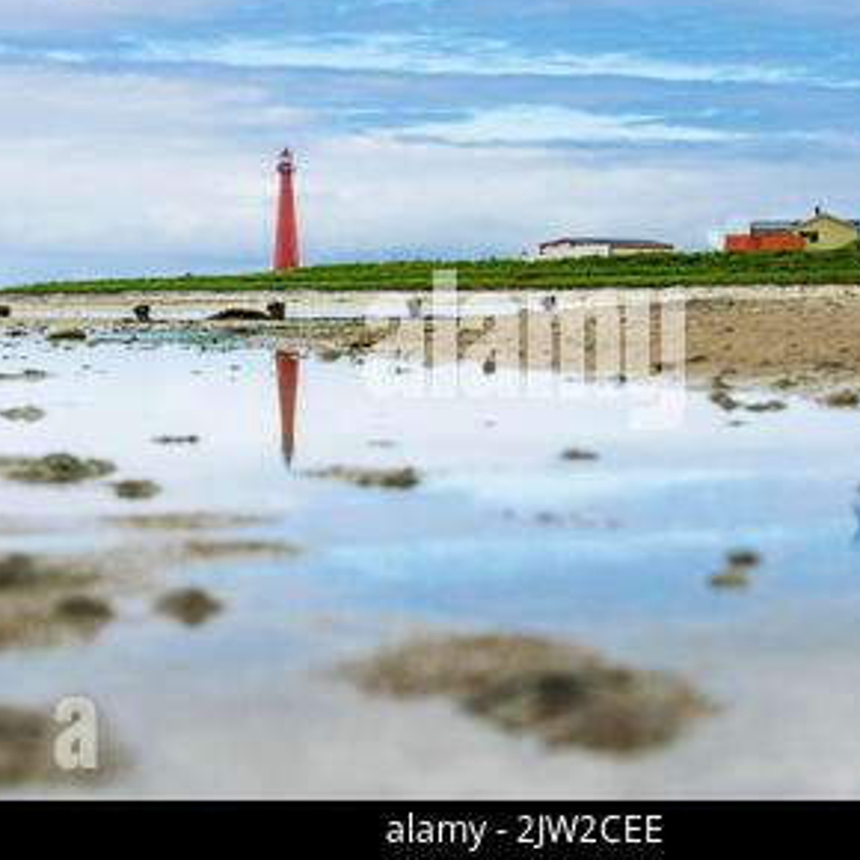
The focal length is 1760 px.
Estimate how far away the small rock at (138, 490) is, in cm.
1046.9
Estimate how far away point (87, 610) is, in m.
6.959
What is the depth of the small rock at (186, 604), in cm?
702.7
